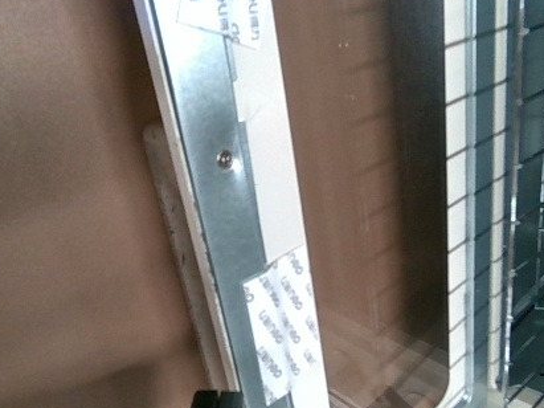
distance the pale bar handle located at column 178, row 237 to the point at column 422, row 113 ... 13.2 cm
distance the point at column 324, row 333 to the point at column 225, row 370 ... 9.1 cm
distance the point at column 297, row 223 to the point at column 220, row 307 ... 3.8 cm
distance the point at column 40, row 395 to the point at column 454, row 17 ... 20.8 cm
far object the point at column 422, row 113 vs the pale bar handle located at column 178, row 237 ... the point at column 422, row 113
